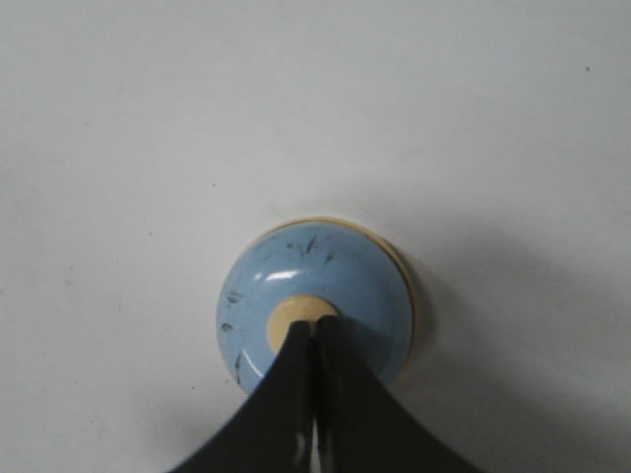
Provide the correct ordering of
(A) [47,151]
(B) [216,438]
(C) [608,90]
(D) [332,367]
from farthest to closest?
(A) [47,151]
(C) [608,90]
(D) [332,367]
(B) [216,438]

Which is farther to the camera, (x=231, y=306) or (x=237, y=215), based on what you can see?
(x=237, y=215)

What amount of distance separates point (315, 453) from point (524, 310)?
0.308 ft

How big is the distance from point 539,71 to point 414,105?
0.042 metres

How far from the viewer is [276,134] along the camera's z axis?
0.561ft

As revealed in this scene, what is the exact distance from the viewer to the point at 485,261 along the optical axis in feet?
0.530

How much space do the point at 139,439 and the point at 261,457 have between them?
0.131m

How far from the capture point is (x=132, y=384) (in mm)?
174

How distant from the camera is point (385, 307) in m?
0.134

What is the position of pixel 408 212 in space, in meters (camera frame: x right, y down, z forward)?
(0.033, -0.004, 0.165)

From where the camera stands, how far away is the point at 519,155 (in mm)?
161

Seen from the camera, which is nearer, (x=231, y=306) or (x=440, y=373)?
(x=231, y=306)

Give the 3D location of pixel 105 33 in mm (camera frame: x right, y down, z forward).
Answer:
(-76, -71, 180)

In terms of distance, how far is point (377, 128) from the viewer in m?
0.167

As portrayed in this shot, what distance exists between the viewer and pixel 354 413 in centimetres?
7.5

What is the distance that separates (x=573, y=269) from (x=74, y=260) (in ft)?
0.565

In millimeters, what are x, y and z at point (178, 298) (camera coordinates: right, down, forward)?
(-47, 26, 173)

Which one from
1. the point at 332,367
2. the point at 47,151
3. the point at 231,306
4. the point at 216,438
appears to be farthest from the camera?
the point at 47,151

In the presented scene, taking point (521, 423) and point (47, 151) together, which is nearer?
point (521, 423)

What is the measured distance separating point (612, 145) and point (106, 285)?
0.586ft

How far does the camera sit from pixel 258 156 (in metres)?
0.171

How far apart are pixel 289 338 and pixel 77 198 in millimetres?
117

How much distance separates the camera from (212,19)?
0.575ft
